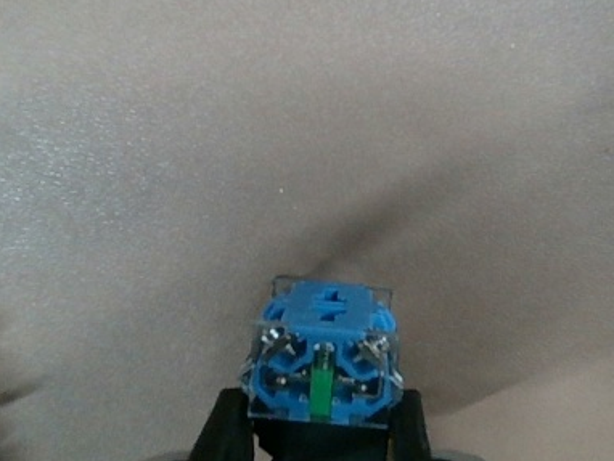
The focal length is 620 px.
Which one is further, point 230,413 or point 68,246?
point 68,246

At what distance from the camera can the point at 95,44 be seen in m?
0.154

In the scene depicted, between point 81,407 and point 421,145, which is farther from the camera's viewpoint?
point 81,407

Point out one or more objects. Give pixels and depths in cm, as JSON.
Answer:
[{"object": "blue button", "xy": [322, 368], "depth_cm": 13.9}]

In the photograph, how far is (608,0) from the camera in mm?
137

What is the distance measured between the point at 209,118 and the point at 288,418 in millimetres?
75

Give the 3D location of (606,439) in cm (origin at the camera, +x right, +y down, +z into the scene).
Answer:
(8.5, 5.9, 17.2)

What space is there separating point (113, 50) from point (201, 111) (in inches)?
1.02

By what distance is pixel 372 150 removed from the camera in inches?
6.08

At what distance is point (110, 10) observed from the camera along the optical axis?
0.151 meters

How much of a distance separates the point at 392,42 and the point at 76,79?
0.079 meters

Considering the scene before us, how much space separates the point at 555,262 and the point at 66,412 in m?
0.144

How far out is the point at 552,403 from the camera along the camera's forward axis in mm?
171

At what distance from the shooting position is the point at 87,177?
0.166 meters

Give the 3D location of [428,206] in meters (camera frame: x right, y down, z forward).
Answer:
(0.031, -0.006, 0.157)

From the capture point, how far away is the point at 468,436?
177 millimetres

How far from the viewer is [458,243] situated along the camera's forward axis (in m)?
0.159

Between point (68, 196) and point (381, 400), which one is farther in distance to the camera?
point (68, 196)
